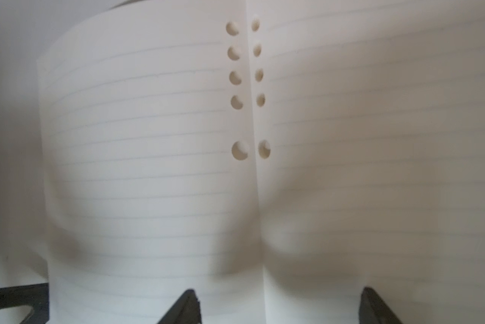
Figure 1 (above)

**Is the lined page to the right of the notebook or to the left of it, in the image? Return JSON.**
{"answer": "left"}

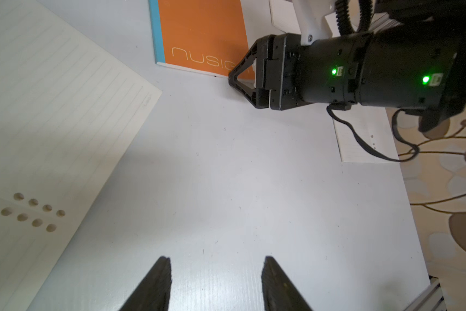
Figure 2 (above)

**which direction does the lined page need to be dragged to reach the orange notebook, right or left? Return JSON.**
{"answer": "right"}

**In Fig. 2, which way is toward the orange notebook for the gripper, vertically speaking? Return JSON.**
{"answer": "up"}

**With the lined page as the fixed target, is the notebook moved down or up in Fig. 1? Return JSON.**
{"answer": "down"}

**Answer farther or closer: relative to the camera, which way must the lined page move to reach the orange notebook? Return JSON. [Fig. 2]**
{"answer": "farther"}

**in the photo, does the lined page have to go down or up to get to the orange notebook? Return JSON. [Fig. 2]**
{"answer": "up"}

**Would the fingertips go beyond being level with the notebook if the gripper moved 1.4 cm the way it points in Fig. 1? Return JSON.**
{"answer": false}

